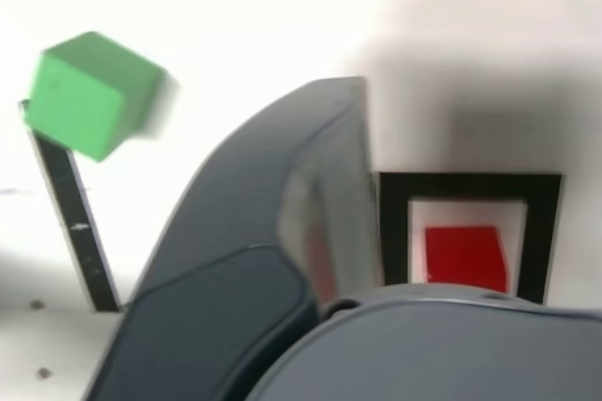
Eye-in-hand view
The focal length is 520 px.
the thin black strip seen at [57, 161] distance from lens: 0.287 metres
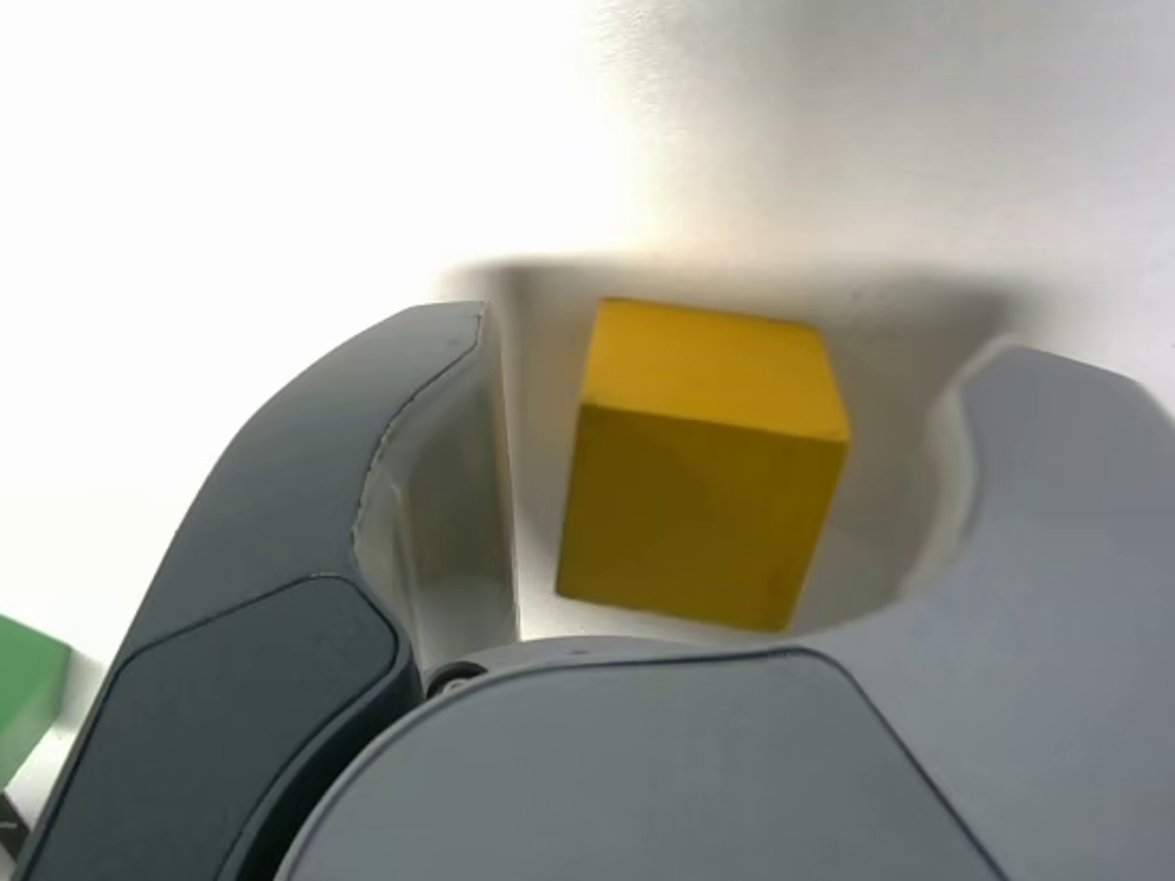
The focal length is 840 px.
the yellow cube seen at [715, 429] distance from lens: 0.120 metres
